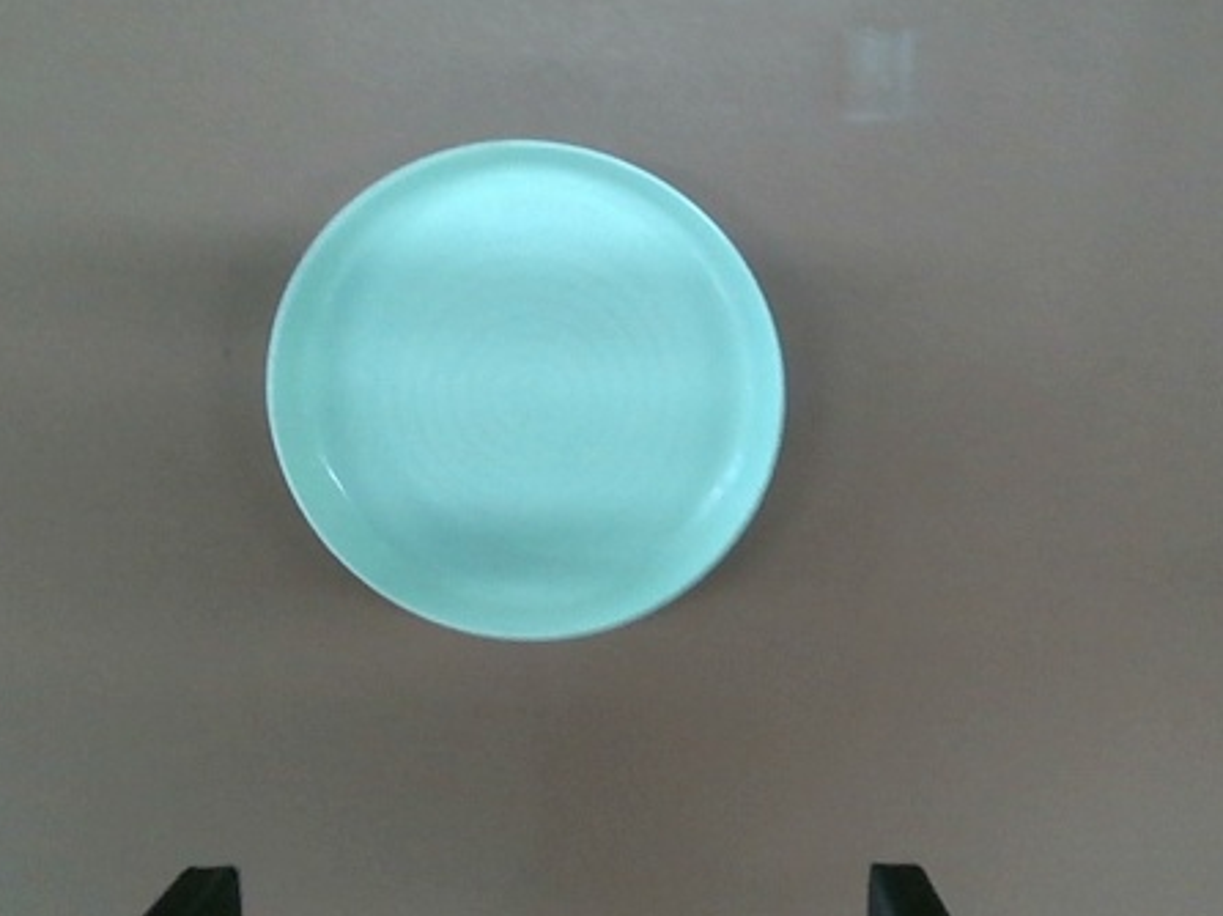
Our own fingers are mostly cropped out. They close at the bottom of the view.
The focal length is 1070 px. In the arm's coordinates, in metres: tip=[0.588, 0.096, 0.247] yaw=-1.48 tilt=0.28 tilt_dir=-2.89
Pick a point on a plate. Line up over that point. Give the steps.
Plate: pixel (525, 368)
Spot straight below the gripper: (562, 417)
Error right in the picture ≈ -0.013 m
Error up in the picture ≈ 0.019 m
Picture right, in the arm's axes = (cos(yaw), sin(yaw)) = (cos(-1.48), sin(-1.48)) = (0.091, -0.996)
Picture up, in the arm's axes = (-sin(yaw), cos(yaw)) = (0.996, 0.091)
Move = error right * picture right + error up * picture up = -0.013 * (0.091, -0.996) + 0.019 * (0.996, 0.091) = (0.018, 0.015) m
New position = tip + move = (0.588, 0.096) + (0.018, 0.015) = (0.606, 0.111) m
Distance to move = sqrt(0.018^2 + 0.015^2) = 0.023 m
Lined up before moving (within 0.02 m)? 0.023 >= 0.02, so no
